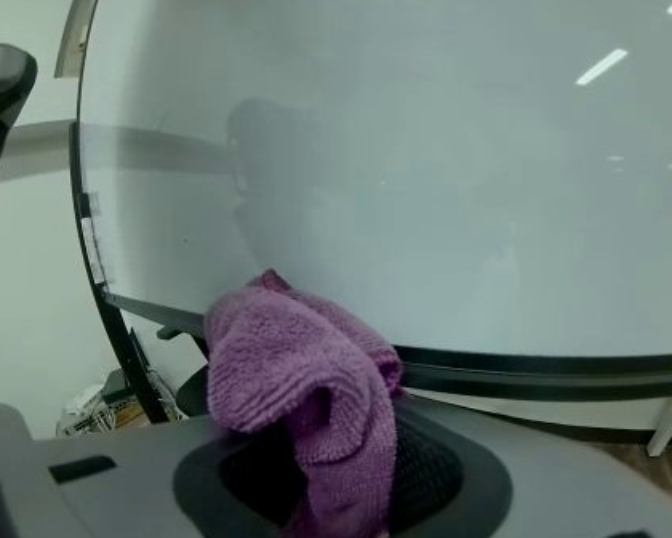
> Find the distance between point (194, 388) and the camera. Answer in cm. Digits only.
64.4
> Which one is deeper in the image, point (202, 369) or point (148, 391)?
point (202, 369)
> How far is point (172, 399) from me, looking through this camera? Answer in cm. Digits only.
85.7
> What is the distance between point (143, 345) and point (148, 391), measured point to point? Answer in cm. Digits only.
65.5
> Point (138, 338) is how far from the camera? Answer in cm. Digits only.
86.9
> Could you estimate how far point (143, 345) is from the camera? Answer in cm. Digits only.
86.9
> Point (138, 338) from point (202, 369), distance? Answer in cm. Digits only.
43.3
